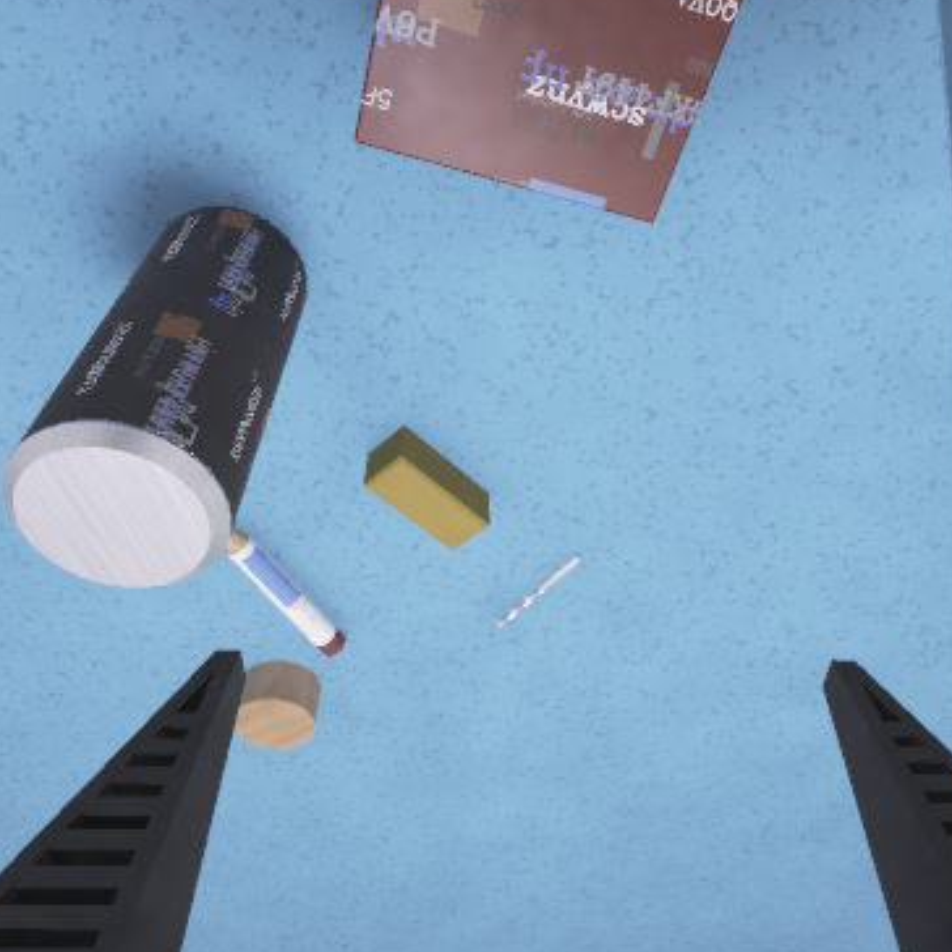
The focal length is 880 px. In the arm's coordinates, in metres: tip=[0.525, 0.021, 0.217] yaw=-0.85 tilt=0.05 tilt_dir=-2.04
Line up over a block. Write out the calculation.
Block: at (427, 487)
Spot straight below the gripper: (506, 181)
Error right in the picture: about -0.027 m
Error up in the picture: about -0.116 m
Picture right, in the arm's axes = (cos(yaw), sin(yaw)) = (cos(-0.85), sin(-0.85)) = (0.660, -0.751)
Picture up, in the arm's axes = (-sin(yaw), cos(yaw)) = (0.751, 0.660)
Move = error right * picture right + error up * picture up = -0.027 * (0.660, -0.751) + (-0.116) * (0.751, 0.660) = (-0.105, -0.056) m
Goal = tip + move = (0.525, 0.021) + (-0.105, -0.056) = (0.420, -0.035) m
Length of the move = sqrt((-0.105)^2 + (-0.056)^2) = 0.119 m
Lined up before the move (within 0.02 m)? 0.119 >= 0.02, so no
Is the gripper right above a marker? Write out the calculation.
Marker: at (283, 592)
Spot straight below the gripper: (506, 181)
Error right in the picture: about -0.093 m
Error up in the picture: about -0.190 m
Picture right, in the arm's axes = (cos(yaw), sin(yaw)) = (cos(-0.85), sin(-0.85)) = (0.660, -0.751)
Picture up, in the arm's axes = (-sin(yaw), cos(yaw)) = (0.751, 0.660)
Move = error right * picture right + error up * picture up = -0.093 * (0.660, -0.751) + (-0.190) * (0.751, 0.660) = (-0.204, -0.056) m
Goal = tip + move = (0.525, 0.021) + (-0.204, -0.056) = (0.321, -0.035) m
Length of the move = sqrt((-0.204)^2 + (-0.056)^2) = 0.212 m
Lined up (within 0.02 m)? 0.212 >= 0.02, so no
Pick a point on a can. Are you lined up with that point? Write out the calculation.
Can: at (163, 406)
Spot straight below the gripper: (506, 181)
Error right in the picture: about -0.084 m
Error up in the picture: about -0.013 m
Picture right, in the arm's axes = (cos(yaw), sin(yaw)) = (cos(-0.85), sin(-0.85)) = (0.660, -0.751)
Picture up, in the arm's axes = (-sin(yaw), cos(yaw)) = (0.751, 0.660)
Move = error right * picture right + error up * picture up = -0.084 * (0.660, -0.751) + (-0.013) * (0.751, 0.660) = (-0.065, 0.055) m
Goal = tip + move = (0.525, 0.021) + (-0.065, 0.055) = (0.460, 0.076) m
Length of the move = sqrt((-0.065)^2 + 0.055^2) = 0.085 m
Lined up (within 0.02 m)? 0.085 >= 0.02, so no
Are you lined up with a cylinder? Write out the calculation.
Cylinder: at (278, 704)
Spot straight below the gripper: (506, 181)
Error right in the picture: about -0.101 m
Error up in the picture: about -0.256 m
Picture right, in the arm's axes = (cos(yaw), sin(yaw)) = (cos(-0.85), sin(-0.85)) = (0.660, -0.751)
Picture up, in the arm's axes = (-sin(yaw), cos(yaw)) = (0.751, 0.660)
Move = error right * picture right + error up * picture up = -0.101 * (0.660, -0.751) + (-0.256) * (0.751, 0.660) = (-0.259, -0.093) m
Goal = tip + move = (0.525, 0.021) + (-0.259, -0.093) = (0.266, -0.072) m
Length of the move = sqrt((-0.259)^2 + (-0.093)^2) = 0.275 m
Lined up (within 0.02 m)? 0.275 >= 0.02, so no
